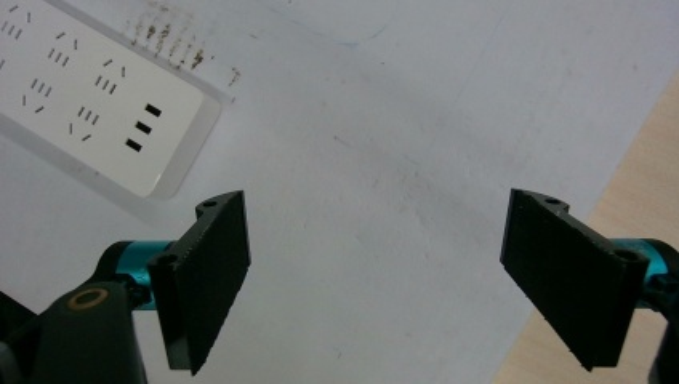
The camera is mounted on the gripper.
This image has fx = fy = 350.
<question>Based on this photo, what's the distance between the power strip seen at (88, 96) and pixel (562, 311)? Use m. Leave out the unit.</question>
<answer>0.297</answer>
<question>Tell me the distance from the viewpoint to the power strip seen at (88, 96). Use m. Leave out the unit.</question>
<answer>0.244</answer>
<question>In terms of distance from the camera, does pixel (562, 311) exceed pixel (402, 44)? Write 1 for yes and 0 for no.</question>
<answer>0</answer>
<question>Pick the nearer of pixel (642, 44) and pixel (599, 248).</question>
<answer>pixel (599, 248)</answer>
